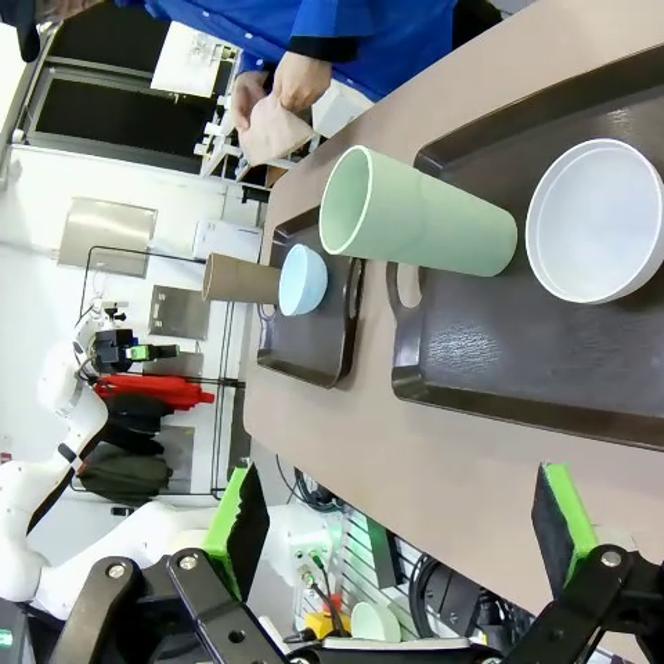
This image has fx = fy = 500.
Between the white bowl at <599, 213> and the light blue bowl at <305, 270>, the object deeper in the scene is the light blue bowl.
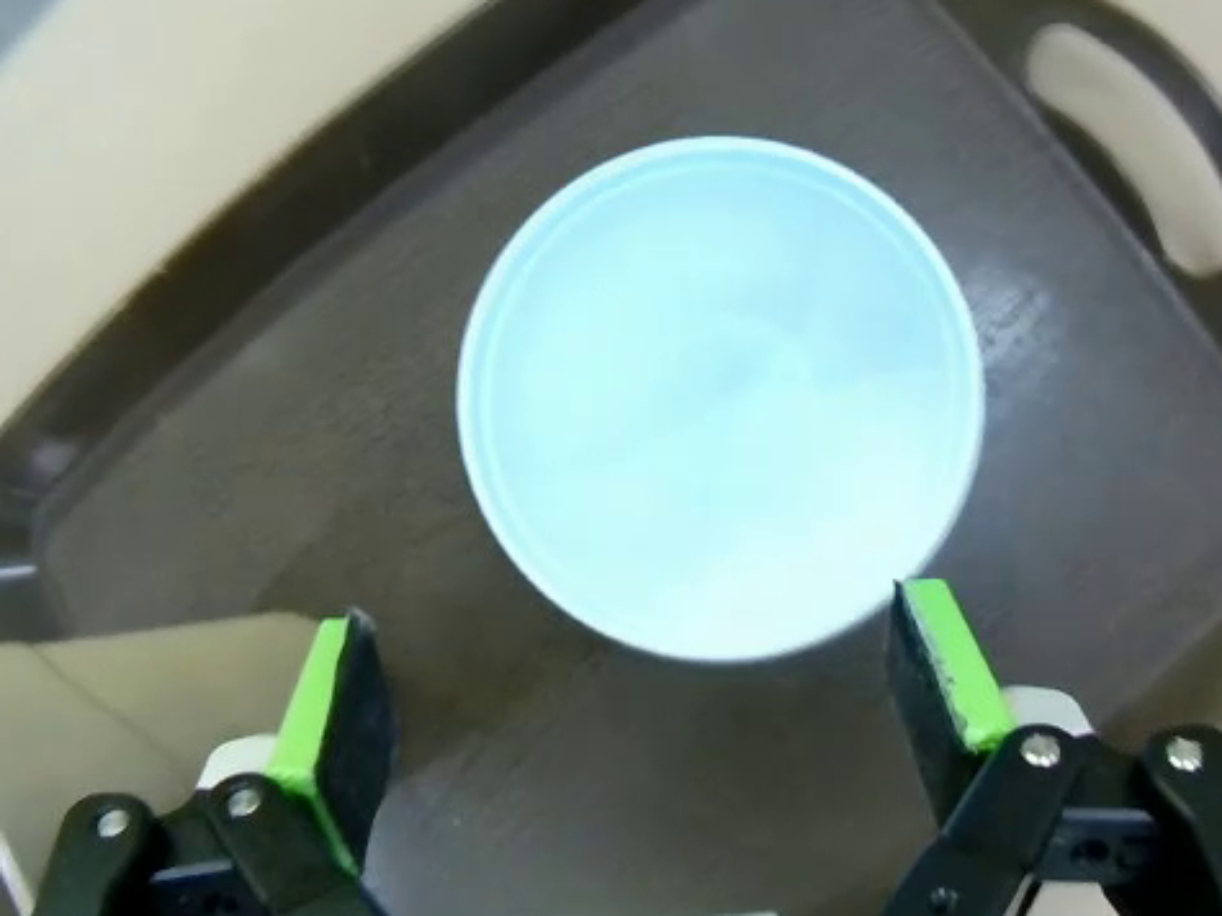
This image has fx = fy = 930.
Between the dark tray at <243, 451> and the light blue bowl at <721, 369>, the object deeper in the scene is the dark tray.
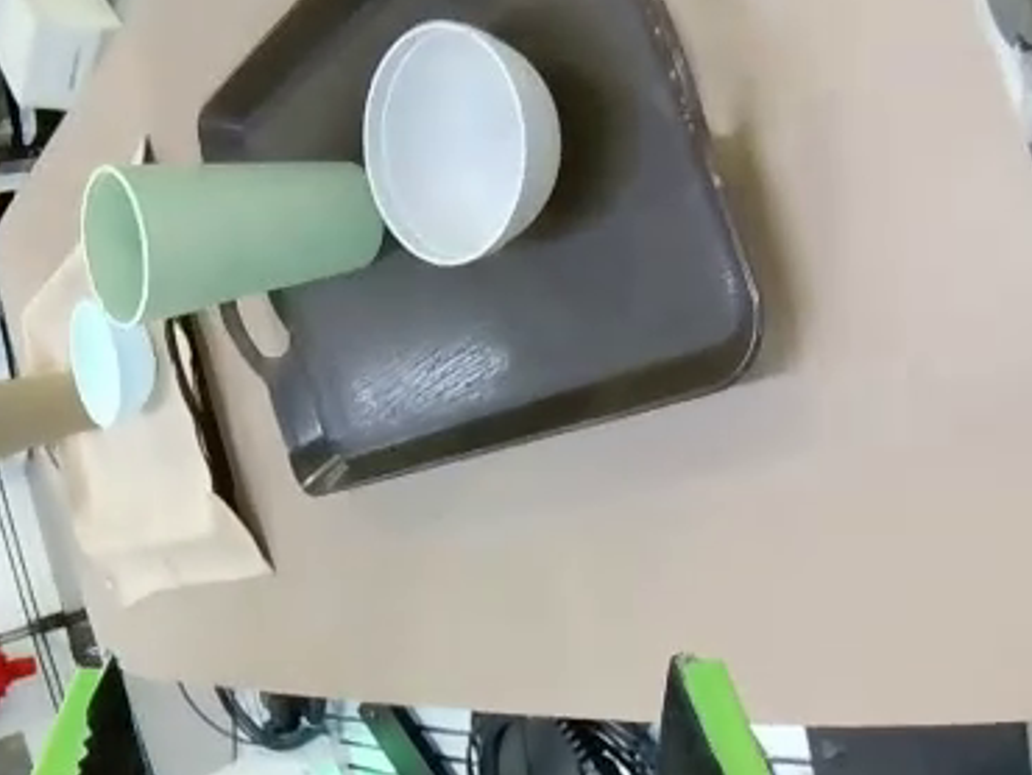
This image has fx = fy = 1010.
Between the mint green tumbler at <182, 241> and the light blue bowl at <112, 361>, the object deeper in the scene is the light blue bowl.
